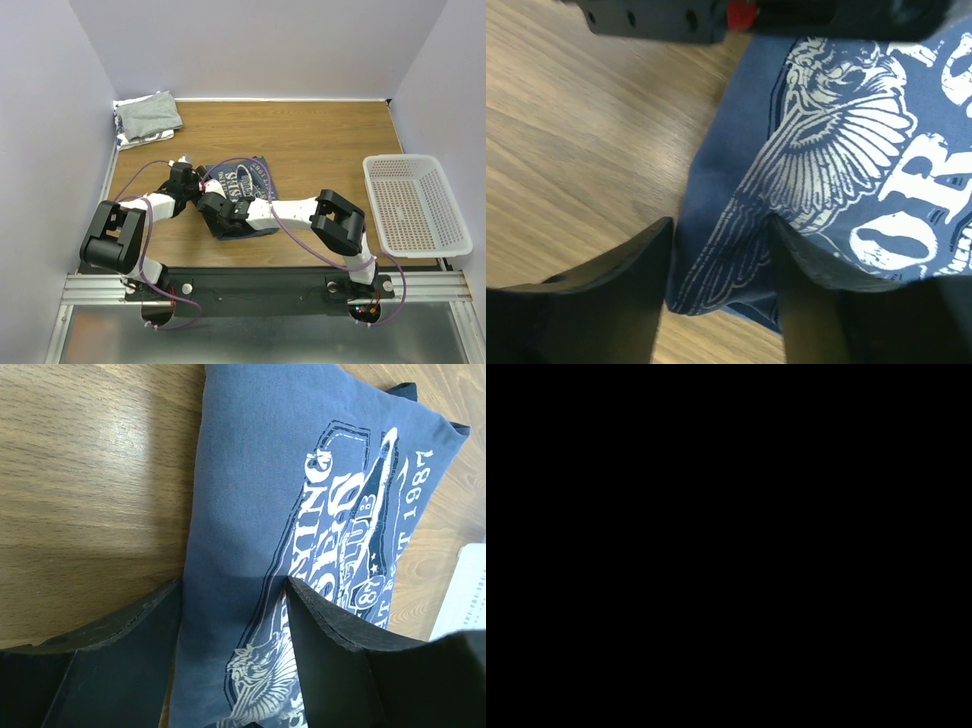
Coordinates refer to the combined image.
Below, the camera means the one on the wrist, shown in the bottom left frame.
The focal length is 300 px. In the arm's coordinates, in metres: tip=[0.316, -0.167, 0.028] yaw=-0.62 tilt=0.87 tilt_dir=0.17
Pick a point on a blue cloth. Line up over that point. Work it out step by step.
Blue cloth: at (258, 478)
Spot straight below the gripper: (233, 582)
Gap right in the picture ≈ 0.004 m
Gap up in the picture ≈ 0.052 m
Picture right, in the arm's axes = (cos(yaw), sin(yaw)) = (cos(-0.62), sin(-0.62)) = (0.814, -0.581)
Picture up, in the arm's axes = (-sin(yaw), cos(yaw)) = (0.581, 0.814)
Move = gap right × picture right + gap up × picture up = 0.004 × (0.814, -0.581) + 0.052 × (0.581, 0.814) = (0.033, 0.040) m
Goal = tip + move = (0.316, -0.167) + (0.033, 0.040) = (0.349, -0.127) m
Length of the move = √(0.033² + 0.040²) = 0.052 m
Lined up before moving (within 0.02 m)? 0.052 ≥ 0.02, so no
